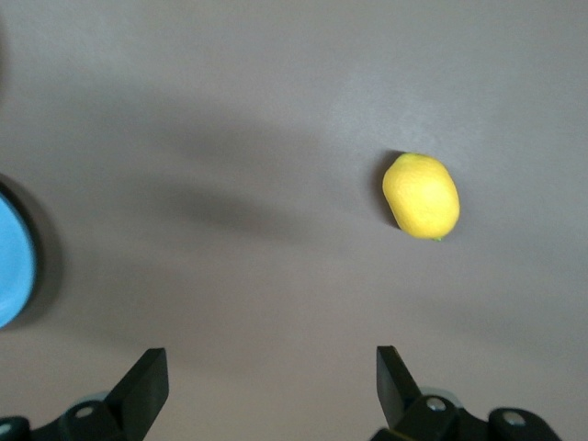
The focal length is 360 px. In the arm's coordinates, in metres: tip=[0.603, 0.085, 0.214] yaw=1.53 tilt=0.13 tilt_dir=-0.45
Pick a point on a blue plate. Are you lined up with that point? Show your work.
Blue plate: pixel (16, 247)
Going straight down, the gripper lands at: (294, 229)
Error right in the picture ≈ -0.304 m
Error up in the picture ≈ -0.017 m
Picture right, in the arm's axes = (cos(yaw), sin(yaw)) = (cos(1.53), sin(1.53)) = (0.041, 0.999)
Picture up, in the arm's axes = (-sin(yaw), cos(yaw)) = (-0.999, 0.041)
Move = error right · picture right + error up · picture up = -0.304 · (0.041, 0.999) + (-0.017) · (-0.999, 0.041) = (0.005, -0.304) m
Target = tip + move = (0.603, 0.085) + (0.005, -0.304) = (0.608, -0.219) m
Length of the move = √(0.005² + (-0.304)²) = 0.304 m
Lined up (within 0.02 m)? 0.304 ≥ 0.02, so no
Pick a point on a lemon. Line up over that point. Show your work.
Lemon: pixel (419, 188)
Going straight down, the gripper lands at: (294, 229)
Error right in the picture ≈ 0.110 m
Error up in the picture ≈ 0.051 m
Picture right, in the arm's axes = (cos(yaw), sin(yaw)) = (cos(1.53), sin(1.53)) = (0.041, 0.999)
Picture up, in the arm's axes = (-sin(yaw), cos(yaw)) = (-0.999, 0.041)
Move = error right · picture right + error up · picture up = 0.110 · (0.041, 0.999) + 0.051 · (-0.999, 0.041) = (-0.046, 0.112) m
Target = tip + move = (0.603, 0.085) + (-0.046, 0.112) = (0.557, 0.197) m
Length of the move = √((-0.046)² + 0.112²) = 0.121 m
Lined up before moving (within 0.02 m)? 0.121 ≥ 0.02, so no
